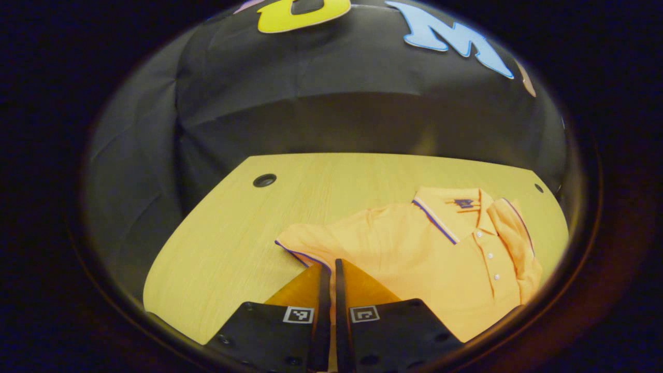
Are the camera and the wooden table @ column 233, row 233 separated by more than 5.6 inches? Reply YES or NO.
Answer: YES
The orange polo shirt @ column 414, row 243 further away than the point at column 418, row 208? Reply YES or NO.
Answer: NO
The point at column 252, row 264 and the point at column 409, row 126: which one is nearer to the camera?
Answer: point at column 252, row 264
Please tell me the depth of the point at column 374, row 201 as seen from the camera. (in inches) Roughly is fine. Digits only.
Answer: 11
